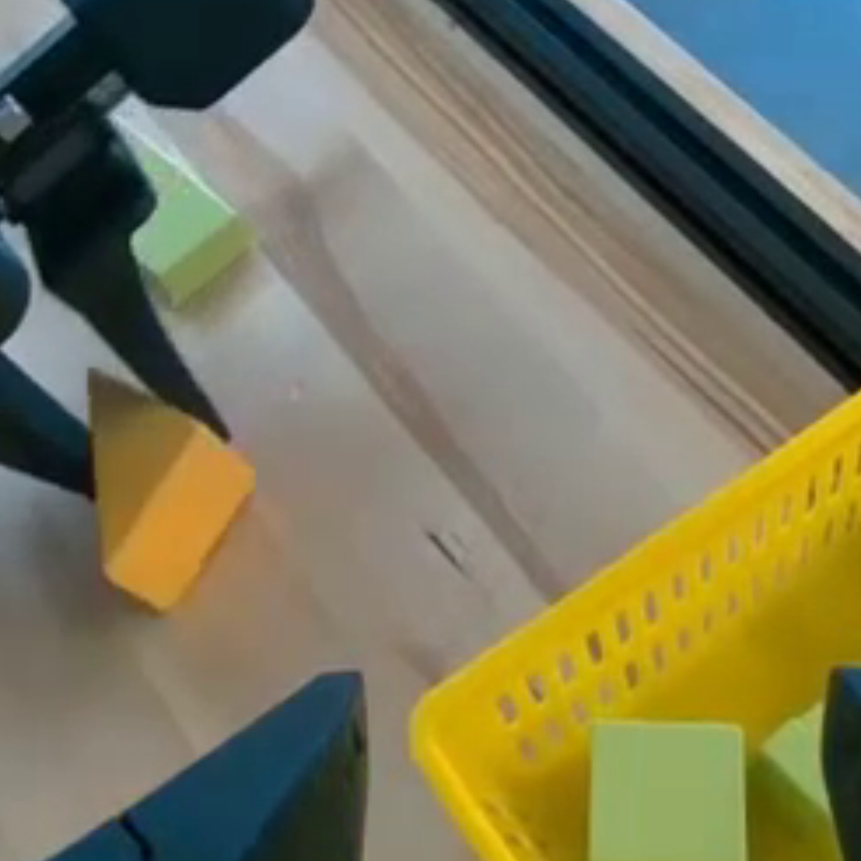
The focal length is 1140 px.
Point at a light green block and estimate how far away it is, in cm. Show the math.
Pixel: (663, 764)
Edge pixels: (593, 805), (743, 805)
Size in pixels = 743 - 593 = 150 px
Actual size: about 2.9 cm
Distance = focal length * actual size / size in pixels = 1140 * 2.9 / 150 = 22.0 cm
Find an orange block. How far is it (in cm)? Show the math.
Pixel: (173, 470)
Edge pixels: (103, 549), (184, 414)
Size in pixels = sqrt((184 - 103)^2 + (549 - 414)^2) = 157 px
Actual size: about 3.8 cm
Distance = focal length * actual size / size in pixels = 1140 * 3.8 / 157 = 27.6 cm
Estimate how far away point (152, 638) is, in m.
0.28
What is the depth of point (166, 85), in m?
0.23
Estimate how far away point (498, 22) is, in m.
0.35
